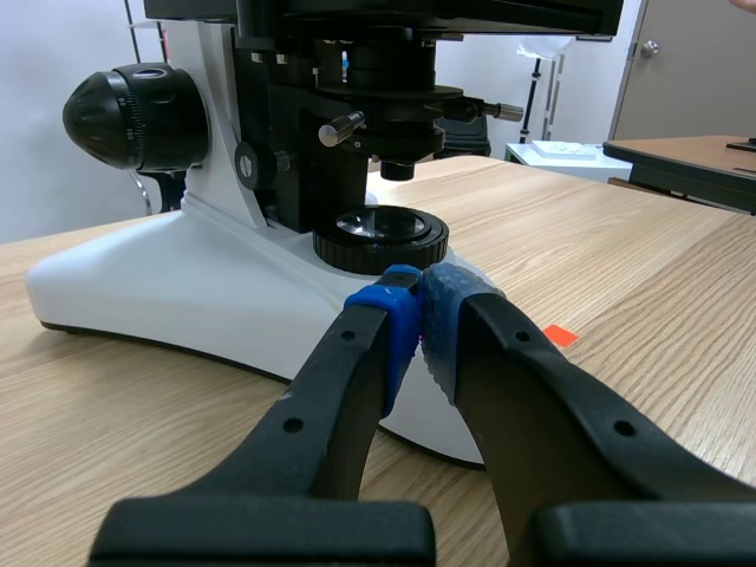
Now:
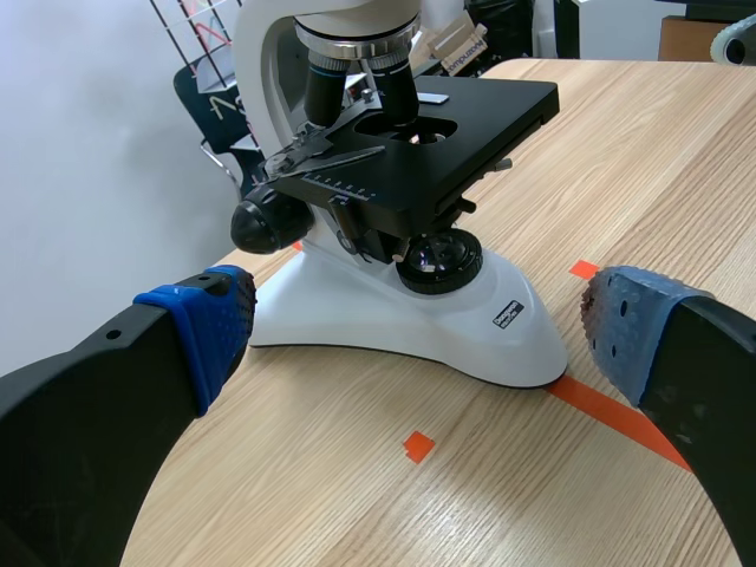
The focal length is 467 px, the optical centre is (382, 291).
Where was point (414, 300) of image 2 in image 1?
[328, 279]
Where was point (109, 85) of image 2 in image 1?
[40, 62]
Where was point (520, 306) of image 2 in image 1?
hidden
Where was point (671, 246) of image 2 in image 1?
[666, 332]
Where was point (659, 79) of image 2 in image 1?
[624, 198]
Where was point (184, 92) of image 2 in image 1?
hidden
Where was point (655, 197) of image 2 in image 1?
[636, 284]
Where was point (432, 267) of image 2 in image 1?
[369, 234]
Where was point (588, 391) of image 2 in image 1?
hidden
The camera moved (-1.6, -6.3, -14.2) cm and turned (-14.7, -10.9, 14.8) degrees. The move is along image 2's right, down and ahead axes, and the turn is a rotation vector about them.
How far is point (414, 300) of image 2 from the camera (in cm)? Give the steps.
In image 1: (328, 279)
Lens distortion: small
Corrected for the turn = (328, 279) rotated by (14.7, 10.9, -14.8) degrees = (399, 160)
Parallax in y = 160 - 300 = -140 px
Pixels from centre = 160 - 291 = -131 px
Depth = (focal length * move down - pixels from centre * move ahead) / parallax = (467 * (-6.3) - (-131) * (-14.2)) / (-140) = (-2942.1 - 1860.2) / (-140) = -4802.3 / (-140) = 34.3 cm
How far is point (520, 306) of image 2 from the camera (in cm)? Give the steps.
In image 1: hidden, so can't triangulate
Estimated depth ~ 32.7 cm
